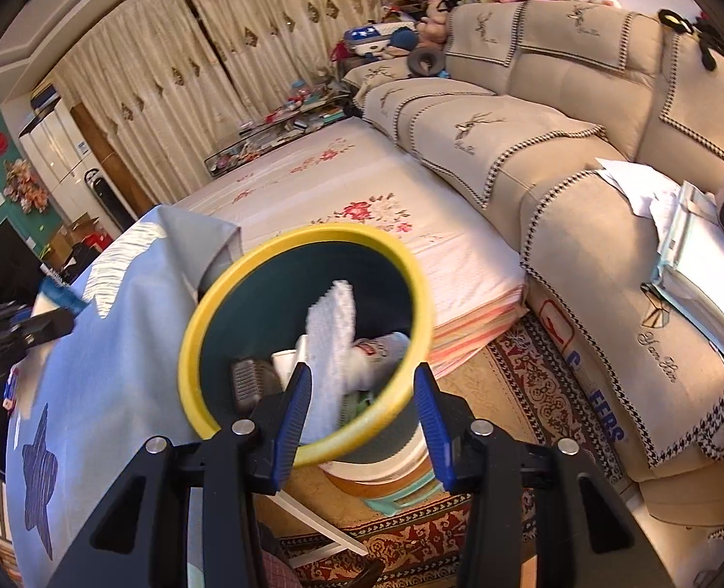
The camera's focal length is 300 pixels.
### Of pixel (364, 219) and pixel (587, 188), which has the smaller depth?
Pixel (587, 188).

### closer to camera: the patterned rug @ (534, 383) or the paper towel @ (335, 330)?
The paper towel.

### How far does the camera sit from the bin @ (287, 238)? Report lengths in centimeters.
30.4 cm.

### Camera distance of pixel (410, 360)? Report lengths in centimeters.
18.0 cm.

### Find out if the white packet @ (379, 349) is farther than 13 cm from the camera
Yes.

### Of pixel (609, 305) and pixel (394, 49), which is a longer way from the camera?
Pixel (394, 49).

